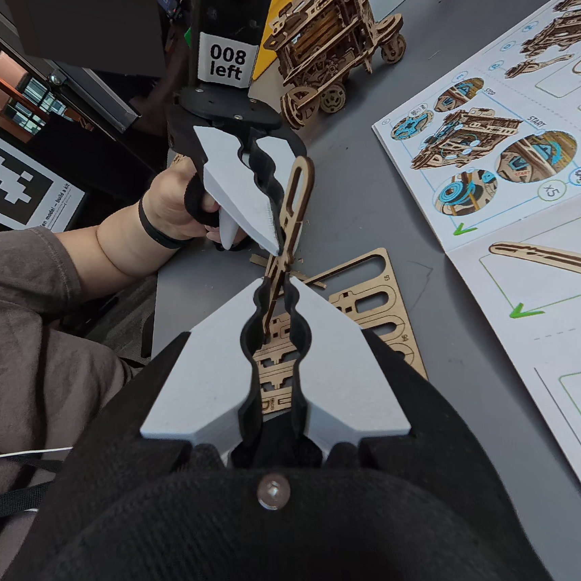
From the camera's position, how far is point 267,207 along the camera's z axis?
13.9 cm

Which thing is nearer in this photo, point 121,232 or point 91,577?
point 91,577

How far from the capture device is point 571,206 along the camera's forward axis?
5.12 inches

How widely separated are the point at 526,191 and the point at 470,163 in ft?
0.118

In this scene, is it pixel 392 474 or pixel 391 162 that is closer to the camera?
pixel 392 474

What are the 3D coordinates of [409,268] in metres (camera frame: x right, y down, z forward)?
(0.070, -0.013, 0.166)

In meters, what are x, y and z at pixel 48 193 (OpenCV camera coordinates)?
(-0.645, -0.255, 0.704)

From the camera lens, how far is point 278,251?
132 mm

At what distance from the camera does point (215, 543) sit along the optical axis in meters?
0.042

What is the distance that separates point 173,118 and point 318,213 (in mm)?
125

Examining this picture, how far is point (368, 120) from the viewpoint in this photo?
0.257 metres

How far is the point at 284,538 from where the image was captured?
43 mm

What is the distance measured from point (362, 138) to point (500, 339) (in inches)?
8.10

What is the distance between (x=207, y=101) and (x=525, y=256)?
0.206 m

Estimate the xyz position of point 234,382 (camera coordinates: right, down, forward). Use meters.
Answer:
(-0.016, 0.026, 0.075)

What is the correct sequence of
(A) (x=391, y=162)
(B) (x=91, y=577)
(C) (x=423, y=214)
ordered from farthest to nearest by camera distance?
(A) (x=391, y=162) > (C) (x=423, y=214) > (B) (x=91, y=577)

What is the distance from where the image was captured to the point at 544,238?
0.128 meters

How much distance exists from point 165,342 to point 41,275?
0.613ft

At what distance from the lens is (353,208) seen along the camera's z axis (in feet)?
0.710

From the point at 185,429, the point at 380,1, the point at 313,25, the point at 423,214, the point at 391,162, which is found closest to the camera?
the point at 185,429

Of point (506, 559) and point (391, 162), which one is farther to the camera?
point (391, 162)

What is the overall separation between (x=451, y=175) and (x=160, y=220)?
0.767 feet

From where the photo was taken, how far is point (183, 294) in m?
0.310
